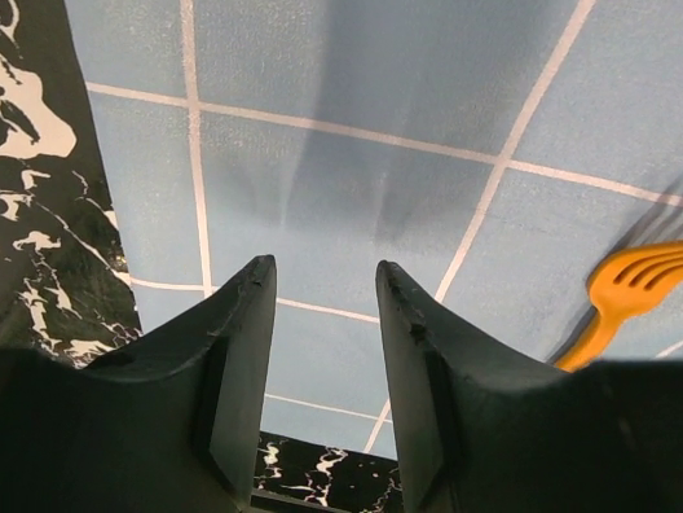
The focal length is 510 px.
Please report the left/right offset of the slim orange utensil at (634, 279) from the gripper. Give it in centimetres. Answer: 9.2 right
